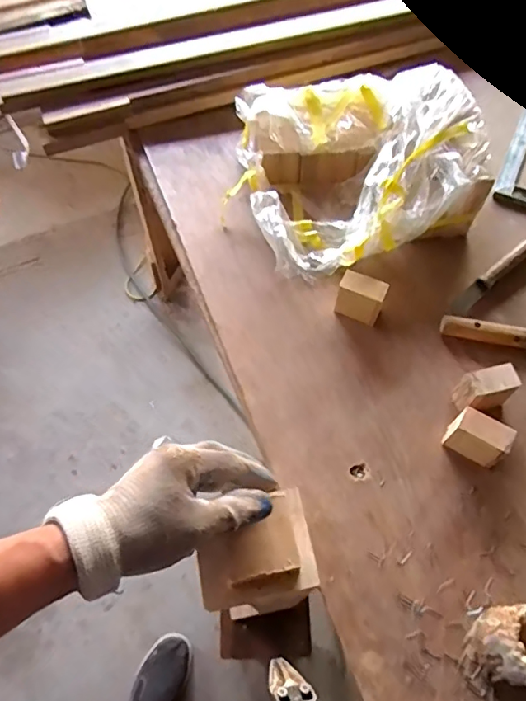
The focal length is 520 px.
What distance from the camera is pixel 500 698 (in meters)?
0.51

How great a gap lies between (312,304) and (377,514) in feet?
0.96

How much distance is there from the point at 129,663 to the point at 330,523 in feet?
2.74

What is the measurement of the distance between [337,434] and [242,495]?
256 millimetres

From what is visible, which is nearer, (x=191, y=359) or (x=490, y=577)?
(x=490, y=577)

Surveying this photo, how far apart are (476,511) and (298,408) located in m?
0.24

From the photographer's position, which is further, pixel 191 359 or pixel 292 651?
pixel 191 359

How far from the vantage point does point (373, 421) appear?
25.92 inches

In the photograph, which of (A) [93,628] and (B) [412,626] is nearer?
(B) [412,626]

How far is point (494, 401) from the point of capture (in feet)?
2.14

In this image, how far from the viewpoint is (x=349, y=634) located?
0.54 metres

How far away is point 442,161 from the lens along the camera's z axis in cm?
70.2

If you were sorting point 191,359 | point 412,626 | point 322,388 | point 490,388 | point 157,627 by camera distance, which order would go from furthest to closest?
point 191,359 > point 157,627 > point 322,388 > point 490,388 > point 412,626

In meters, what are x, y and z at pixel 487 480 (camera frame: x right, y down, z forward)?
(0.263, 0.152, 0.613)

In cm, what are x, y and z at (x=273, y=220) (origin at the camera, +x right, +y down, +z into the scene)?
(1.4, -17.9, 72.0)

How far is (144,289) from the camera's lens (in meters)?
1.61

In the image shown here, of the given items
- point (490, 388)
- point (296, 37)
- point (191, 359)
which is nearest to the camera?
point (490, 388)

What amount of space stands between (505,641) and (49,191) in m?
1.92

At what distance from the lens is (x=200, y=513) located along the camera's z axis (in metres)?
0.38

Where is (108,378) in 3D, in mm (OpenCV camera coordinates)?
(-430, 79, 1457)

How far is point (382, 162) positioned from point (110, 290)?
1.11 m

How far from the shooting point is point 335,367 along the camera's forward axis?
2.275 feet

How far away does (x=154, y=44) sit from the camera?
0.90 metres
